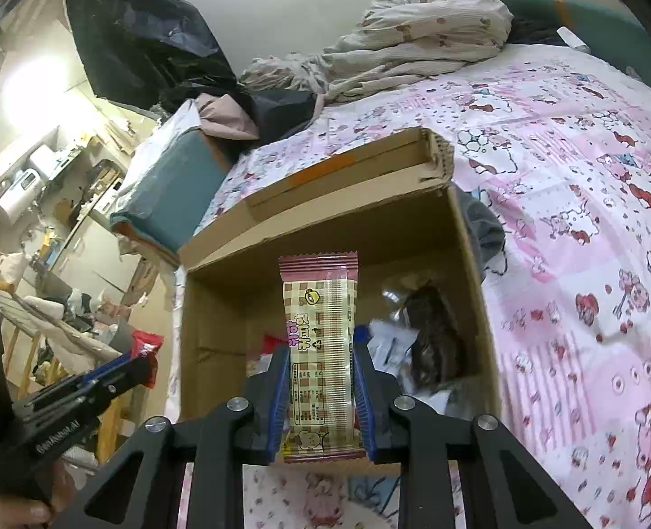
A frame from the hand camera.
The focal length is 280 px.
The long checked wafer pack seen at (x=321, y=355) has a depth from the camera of 11.0 centimetres.
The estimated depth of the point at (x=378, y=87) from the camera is 70.8 centimetres.
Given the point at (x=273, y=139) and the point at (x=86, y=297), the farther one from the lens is the point at (x=86, y=297).
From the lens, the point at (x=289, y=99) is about 82.0 centimetres away.
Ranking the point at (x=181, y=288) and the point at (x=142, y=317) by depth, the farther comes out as the point at (x=142, y=317).
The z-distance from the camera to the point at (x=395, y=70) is 67.4 centimetres.
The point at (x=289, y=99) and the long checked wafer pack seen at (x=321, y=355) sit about 94.0 centimetres from each other.
